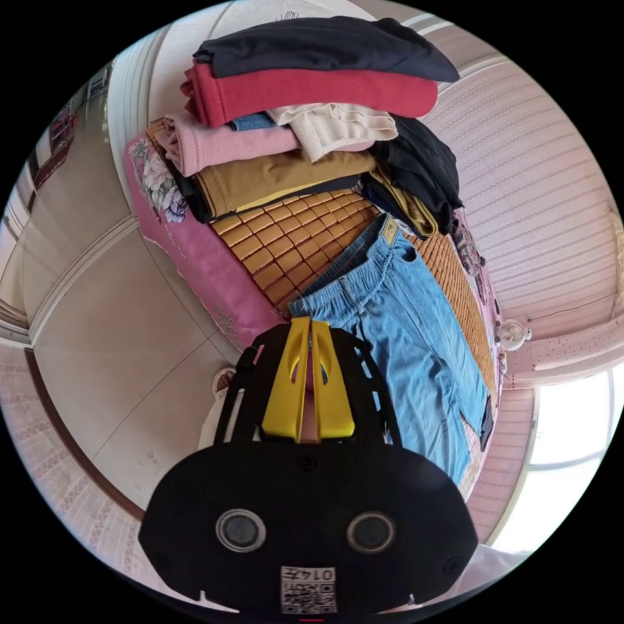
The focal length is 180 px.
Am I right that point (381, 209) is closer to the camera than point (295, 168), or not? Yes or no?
No.

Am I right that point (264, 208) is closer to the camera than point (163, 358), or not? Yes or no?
Yes.

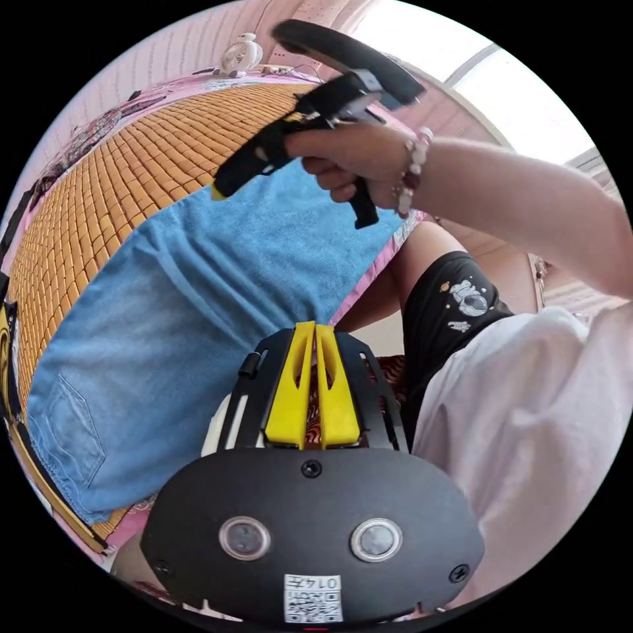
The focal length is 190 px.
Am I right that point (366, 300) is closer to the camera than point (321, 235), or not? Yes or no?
No.

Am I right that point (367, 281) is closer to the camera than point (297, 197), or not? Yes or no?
No.

